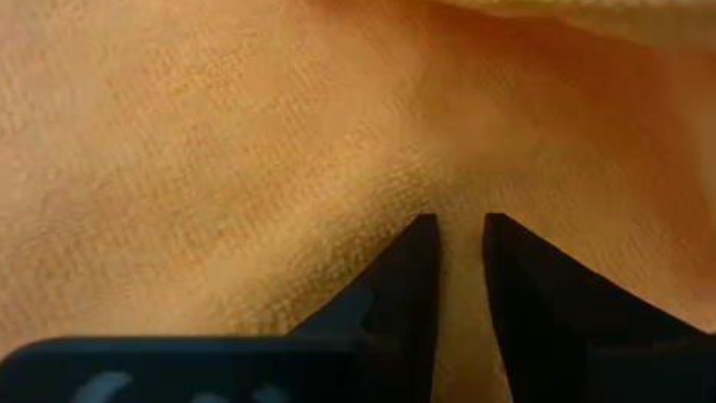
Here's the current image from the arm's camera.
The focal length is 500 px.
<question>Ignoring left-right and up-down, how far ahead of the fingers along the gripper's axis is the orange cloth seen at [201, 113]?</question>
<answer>1.1 centimetres</answer>
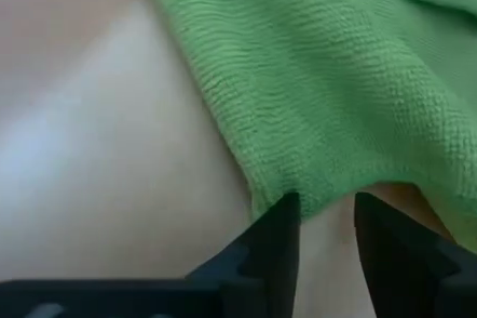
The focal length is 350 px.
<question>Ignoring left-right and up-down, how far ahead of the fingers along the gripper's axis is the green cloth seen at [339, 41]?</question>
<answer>2.0 centimetres</answer>
